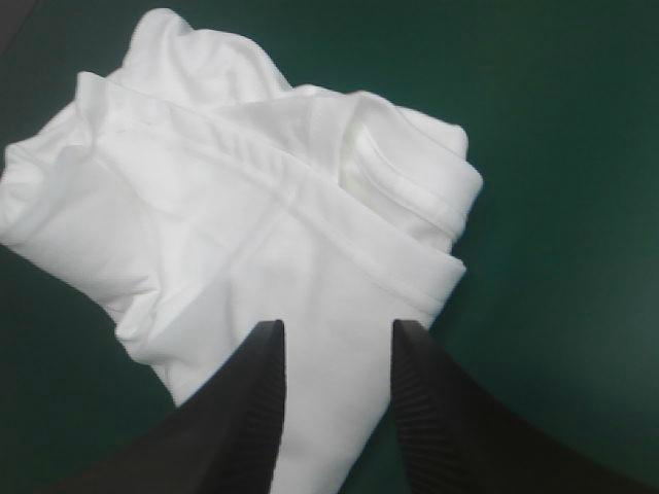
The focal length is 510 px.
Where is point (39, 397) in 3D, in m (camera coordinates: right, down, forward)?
(-0.189, 0.115, 0.337)

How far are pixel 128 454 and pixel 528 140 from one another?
19.6cm

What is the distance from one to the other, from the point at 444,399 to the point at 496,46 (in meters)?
0.201

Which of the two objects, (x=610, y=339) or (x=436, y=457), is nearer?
(x=436, y=457)

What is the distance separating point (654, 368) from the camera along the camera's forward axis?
0.168 meters

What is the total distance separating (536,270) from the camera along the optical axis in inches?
7.72

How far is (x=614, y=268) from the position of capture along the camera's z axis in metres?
0.183

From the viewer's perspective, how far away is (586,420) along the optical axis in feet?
0.568

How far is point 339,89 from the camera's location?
0.283 meters

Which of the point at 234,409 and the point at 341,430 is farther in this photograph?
the point at 341,430

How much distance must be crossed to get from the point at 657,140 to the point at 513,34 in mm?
83

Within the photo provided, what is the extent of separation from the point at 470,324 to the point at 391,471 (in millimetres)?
65

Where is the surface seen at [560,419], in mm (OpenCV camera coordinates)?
(80, 68, 177)

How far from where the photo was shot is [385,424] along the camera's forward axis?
209 mm

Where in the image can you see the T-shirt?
(238, 205)

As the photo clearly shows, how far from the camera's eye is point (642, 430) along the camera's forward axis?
0.164 meters

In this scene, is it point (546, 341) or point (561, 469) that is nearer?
point (561, 469)

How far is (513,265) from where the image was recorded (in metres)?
0.202
